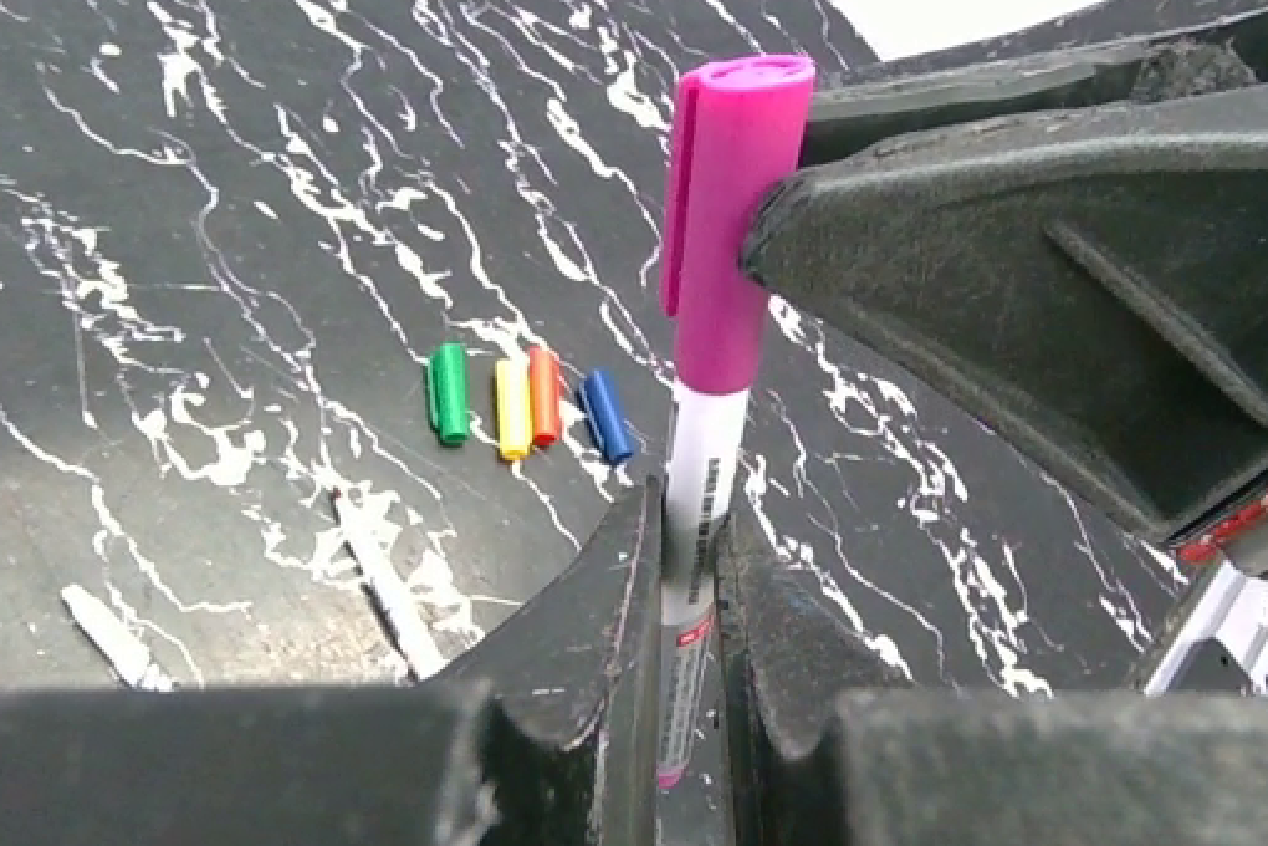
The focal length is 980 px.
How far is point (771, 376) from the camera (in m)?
0.497
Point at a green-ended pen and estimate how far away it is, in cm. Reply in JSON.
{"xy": [446, 371], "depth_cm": 39.8}
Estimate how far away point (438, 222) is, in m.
0.444
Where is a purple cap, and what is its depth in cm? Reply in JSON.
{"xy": [737, 130], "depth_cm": 10.2}
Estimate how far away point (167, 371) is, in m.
0.354
